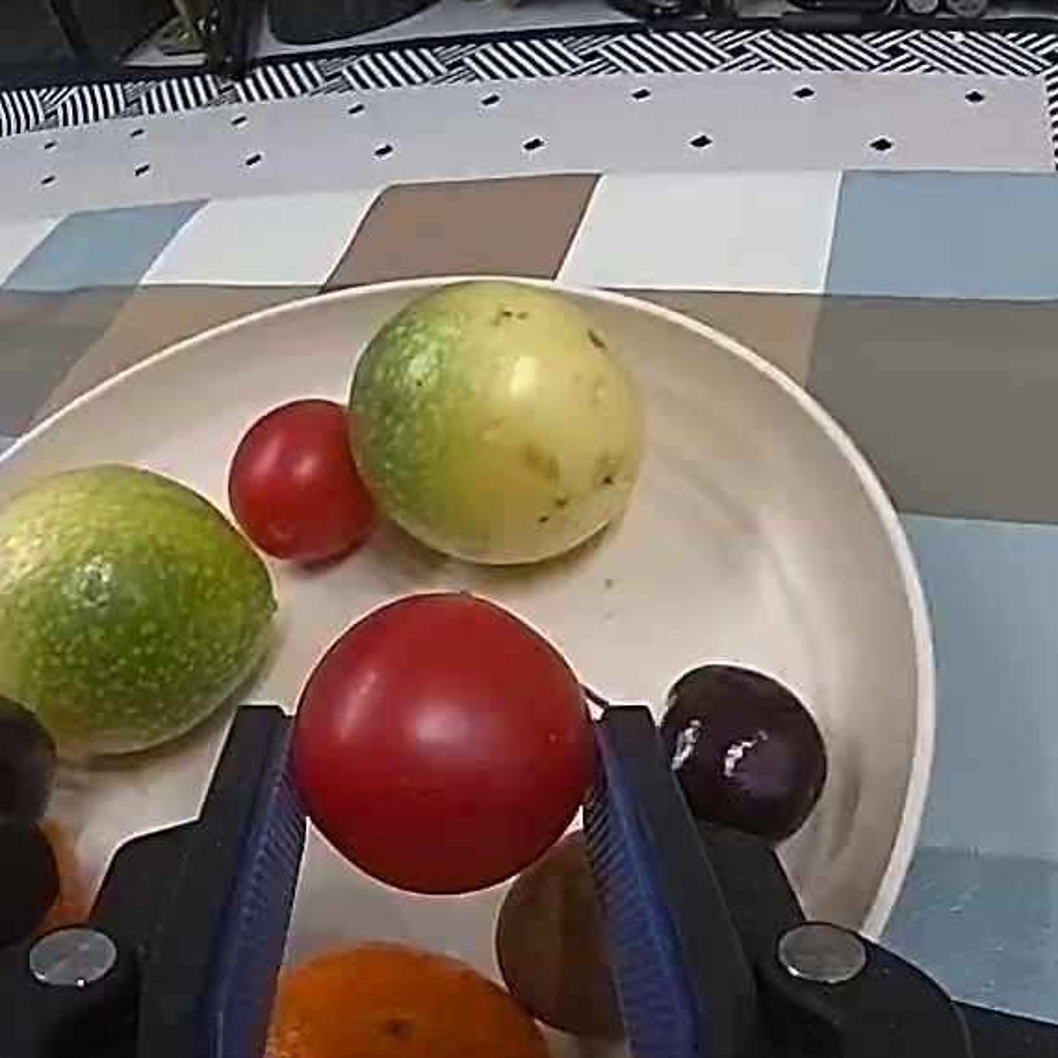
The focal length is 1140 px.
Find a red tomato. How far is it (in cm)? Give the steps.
Position in the image: (442, 728)
Opposite edges: (337, 640), (546, 849)
Span in the image = sqrt((546 - 337)^2 + (849 - 640)^2) = 296 px
True span: about 3.2 cm
Distance = focal length * true span / span in the image = 1140 * 3.2 / 296 = 12.3 cm
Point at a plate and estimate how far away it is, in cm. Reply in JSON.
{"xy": [761, 544], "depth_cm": 20.9}
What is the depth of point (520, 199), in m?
0.34
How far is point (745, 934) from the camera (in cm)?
8.0
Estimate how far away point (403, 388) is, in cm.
20.7
